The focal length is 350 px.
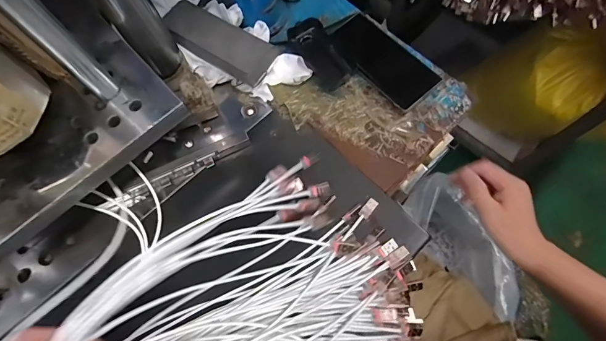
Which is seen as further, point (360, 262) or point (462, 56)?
point (462, 56)

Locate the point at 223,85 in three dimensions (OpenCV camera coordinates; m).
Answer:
(-0.109, -0.118, 0.483)

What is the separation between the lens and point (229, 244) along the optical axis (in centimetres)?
37.2

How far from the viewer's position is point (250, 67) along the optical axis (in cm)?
43.0

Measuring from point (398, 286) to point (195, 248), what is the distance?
0.715 ft

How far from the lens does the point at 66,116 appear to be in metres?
0.341

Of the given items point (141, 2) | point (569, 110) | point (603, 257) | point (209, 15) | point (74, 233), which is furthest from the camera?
point (603, 257)

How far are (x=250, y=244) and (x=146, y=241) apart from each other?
131 mm

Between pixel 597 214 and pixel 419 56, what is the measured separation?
115.5 centimetres

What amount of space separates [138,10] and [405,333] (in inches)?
17.89

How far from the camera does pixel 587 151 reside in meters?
1.220

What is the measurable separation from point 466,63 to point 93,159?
131.7cm

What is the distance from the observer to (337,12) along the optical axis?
0.515 m

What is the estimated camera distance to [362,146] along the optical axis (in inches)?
17.59

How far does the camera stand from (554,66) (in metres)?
0.805

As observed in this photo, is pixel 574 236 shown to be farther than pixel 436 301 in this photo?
Yes

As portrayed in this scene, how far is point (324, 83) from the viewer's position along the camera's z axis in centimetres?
47.9

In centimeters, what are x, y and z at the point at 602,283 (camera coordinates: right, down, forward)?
(34.9, 13.2, 40.1)

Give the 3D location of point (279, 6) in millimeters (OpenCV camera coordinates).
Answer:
(-34, -243, 517)

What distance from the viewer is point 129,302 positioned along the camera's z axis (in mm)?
330

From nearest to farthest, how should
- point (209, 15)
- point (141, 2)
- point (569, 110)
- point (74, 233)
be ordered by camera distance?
1. point (141, 2)
2. point (74, 233)
3. point (209, 15)
4. point (569, 110)

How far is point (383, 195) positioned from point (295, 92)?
7.19 inches

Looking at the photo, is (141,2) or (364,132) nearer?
(141,2)
